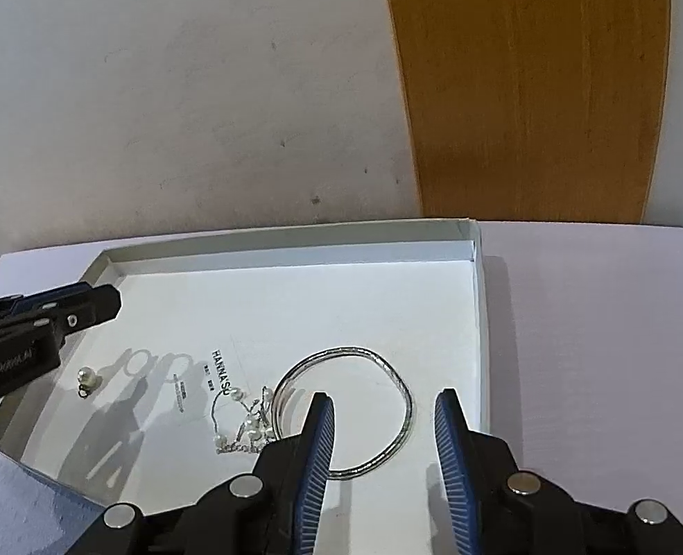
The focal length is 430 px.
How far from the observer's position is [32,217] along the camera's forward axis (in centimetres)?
44.8

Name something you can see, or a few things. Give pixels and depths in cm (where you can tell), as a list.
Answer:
- tray [480,291]: 20.7 cm
- orange wood door [525,34]: 19.4 cm
- loose pearl earring [86,382]: 24.2 cm
- bangle [348,415]
- pearl chain [244,422]

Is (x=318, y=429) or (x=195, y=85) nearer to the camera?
(x=318, y=429)

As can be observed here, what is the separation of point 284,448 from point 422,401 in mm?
111

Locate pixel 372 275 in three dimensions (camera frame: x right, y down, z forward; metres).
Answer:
(0.019, -0.002, 0.263)

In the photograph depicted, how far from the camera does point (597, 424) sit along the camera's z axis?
0.519ft

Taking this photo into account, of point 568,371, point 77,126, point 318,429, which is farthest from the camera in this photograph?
point 77,126

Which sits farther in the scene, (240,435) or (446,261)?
(446,261)

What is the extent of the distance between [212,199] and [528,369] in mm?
289

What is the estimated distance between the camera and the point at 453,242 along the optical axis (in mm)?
249

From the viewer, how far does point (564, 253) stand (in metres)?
0.24

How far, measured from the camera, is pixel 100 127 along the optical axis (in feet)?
1.09

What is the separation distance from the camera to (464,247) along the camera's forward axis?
24.9 centimetres

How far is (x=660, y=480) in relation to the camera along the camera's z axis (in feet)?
0.42

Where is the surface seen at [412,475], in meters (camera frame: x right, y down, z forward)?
(0.029, 0.083, 0.164)

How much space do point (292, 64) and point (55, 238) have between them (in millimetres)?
402

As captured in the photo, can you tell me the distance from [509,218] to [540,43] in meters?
0.12

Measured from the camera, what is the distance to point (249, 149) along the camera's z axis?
12.46 inches
